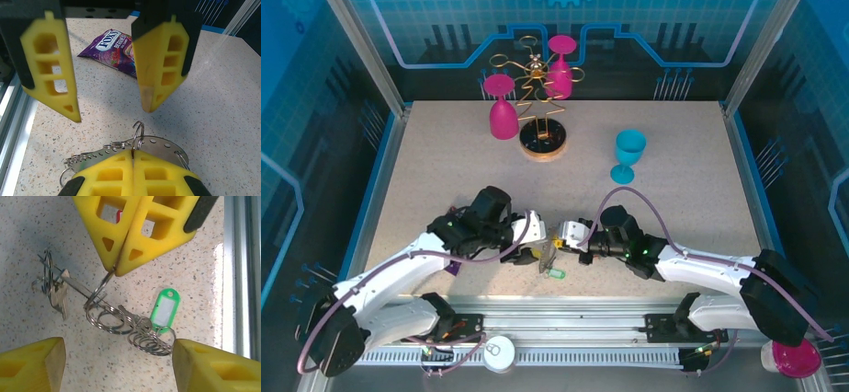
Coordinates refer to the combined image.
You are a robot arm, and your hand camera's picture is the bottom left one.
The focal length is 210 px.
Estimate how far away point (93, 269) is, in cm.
24.3
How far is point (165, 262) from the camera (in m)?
0.24
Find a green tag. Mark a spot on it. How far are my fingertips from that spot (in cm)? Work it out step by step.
Where the fingertips would meet: at (118, 350), depth ≈ 9.3 cm
Green tag: at (164, 308), depth ≈ 22.1 cm
Ahead = object depth − fingertip depth = 22.1 − 9.3 = 12.8 cm
Right of the fingertips ≈ 5.0 cm
Down from the fingertips ≈ 0.3 cm
Distance = √(ahead² + right² + down²) = √(12.8² + 5.0² + 0.3²) = 13.7 cm
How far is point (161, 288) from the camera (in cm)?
22.9
